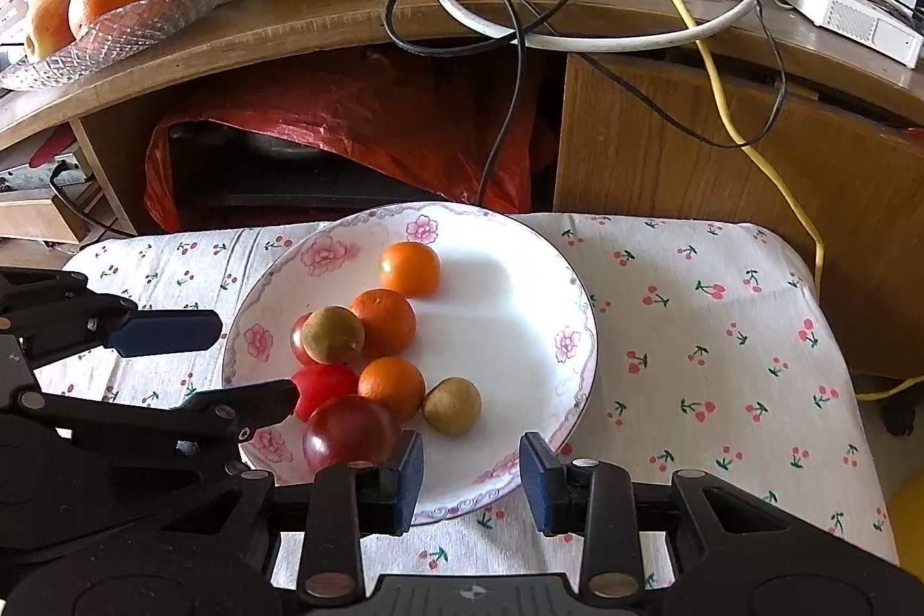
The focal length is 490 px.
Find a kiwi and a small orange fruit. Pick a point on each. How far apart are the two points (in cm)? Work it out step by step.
Kiwi: pixel (333, 335), depth ~ 20.9 cm
Small orange fruit: pixel (391, 382), depth ~ 20.8 cm
Offset in the image plane ~ 3.3 cm
Depth offset = 20.9 - 20.8 = 0.1 cm
Straight-line distance = sqrt(offset in the image plane**2 + depth offset**2) = sqrt(3.3**2 + 0.1**2) = 3.3 cm
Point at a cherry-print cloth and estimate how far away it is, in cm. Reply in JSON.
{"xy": [721, 373], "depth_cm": 23.3}
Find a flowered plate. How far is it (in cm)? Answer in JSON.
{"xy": [511, 323], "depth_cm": 25.1}
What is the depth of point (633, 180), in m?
0.288
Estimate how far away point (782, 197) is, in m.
0.262
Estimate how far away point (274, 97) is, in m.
0.346
